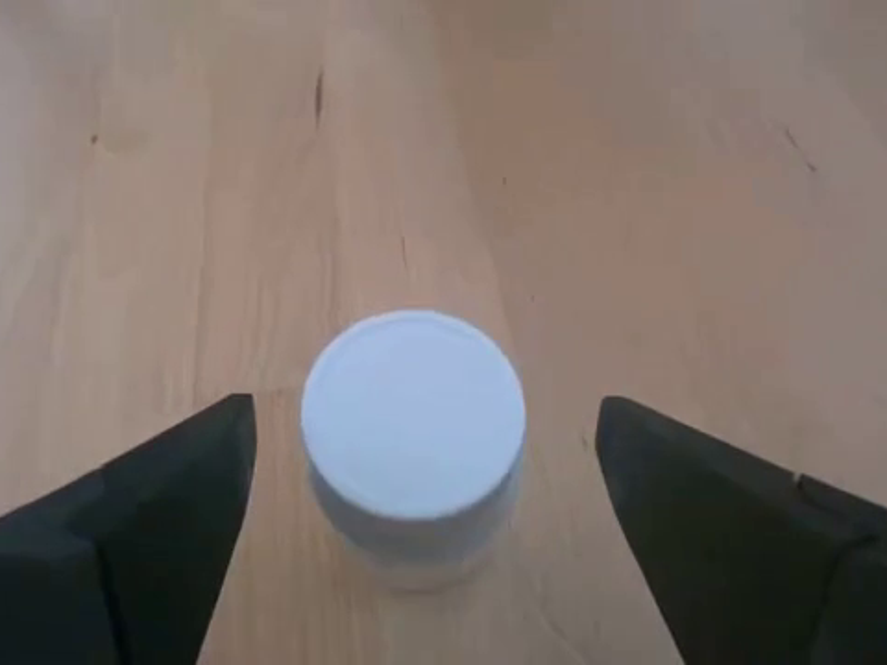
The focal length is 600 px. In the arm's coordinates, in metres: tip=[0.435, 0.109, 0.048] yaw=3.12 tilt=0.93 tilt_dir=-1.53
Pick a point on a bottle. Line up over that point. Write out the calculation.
Bottle: pixel (414, 444)
Where the gripper would land: (430, 435)
Offset right in the picture ≈ -0.003 m
Offset up in the picture ≈ -0.008 m
Picture right, in the arm's axes = (cos(yaw), sin(yaw)) = (cos(3.12), sin(3.12)) = (-1.000, 0.022)
Picture up, in the arm's axes = (-sin(yaw), cos(yaw)) = (-0.022, -1.000)
Move = offset right · picture right + offset up · picture up = -0.003 · (-1.000, 0.022) + (-0.008) · (-0.022, -1.000) = (0.003, 0.008) m
New position = tip + move = (0.435, 0.109) + (0.003, 0.008) = (0.438, 0.117) m
Distance to move = √(0.003² + 0.008²) = 0.009 m
Already lined up (within 0.02 m)? 0.009 < 0.02, so yes
